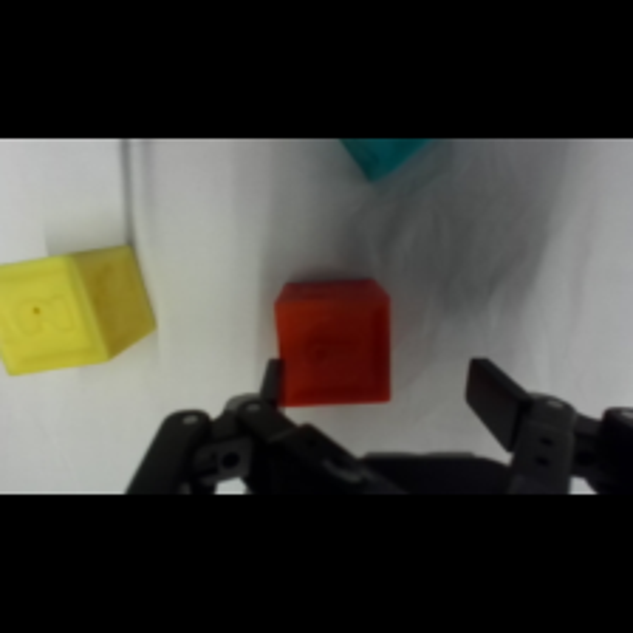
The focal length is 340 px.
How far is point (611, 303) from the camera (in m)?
0.209
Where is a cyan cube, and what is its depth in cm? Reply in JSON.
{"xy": [388, 154], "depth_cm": 14.3}
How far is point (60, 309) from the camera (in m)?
0.169
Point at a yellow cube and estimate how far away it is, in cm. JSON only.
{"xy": [72, 312], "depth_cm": 16.9}
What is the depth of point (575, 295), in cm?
20.9
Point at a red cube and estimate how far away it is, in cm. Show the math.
Position in the image: (334, 340)
Edges: (278, 343), (388, 343)
Span in the image = 388 − 278 = 110 px
Physical span ≈ 5.4 cm
Depth = focal length × physical span ÷ span in the image = 340 × 5.4 ÷ 110 = 16.7 cm
